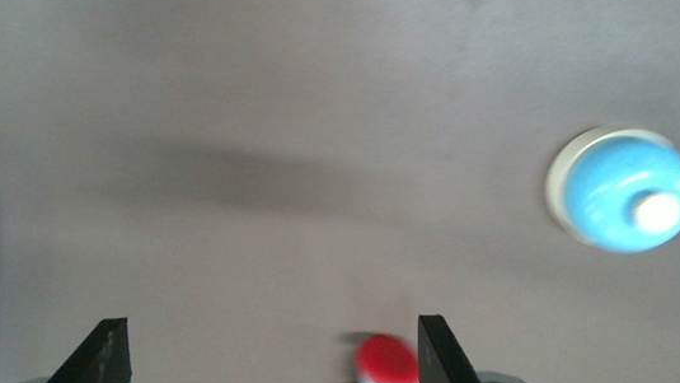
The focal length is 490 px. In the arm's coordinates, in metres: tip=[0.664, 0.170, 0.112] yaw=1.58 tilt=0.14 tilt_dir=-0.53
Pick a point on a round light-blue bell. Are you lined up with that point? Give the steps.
Round light-blue bell: pixel (623, 191)
Spot straight below the gripper: (298, 205)
Gap right in the picture: about 0.154 m
Gap up in the picture: about 0.021 m
Picture right, in the arm's axes = (cos(yaw), sin(yaw)) = (cos(1.58), sin(1.58)) = (-0.009, 1.000)
Picture up, in the arm's axes = (-sin(yaw), cos(yaw)) = (-1.000, -0.009)
Move = gap right * picture right + gap up * picture up = 0.154 * (-0.009, 1.000) + 0.021 * (-1.000, -0.009) = (-0.022, 0.154) m
Target = tip + move = (0.664, 0.170) + (-0.022, 0.154) = (0.642, 0.324) m
Distance to move = sqrt((-0.022)^2 + 0.154^2) = 0.156 m
Lined up (within 0.02 m)? 0.156 >= 0.02, so no
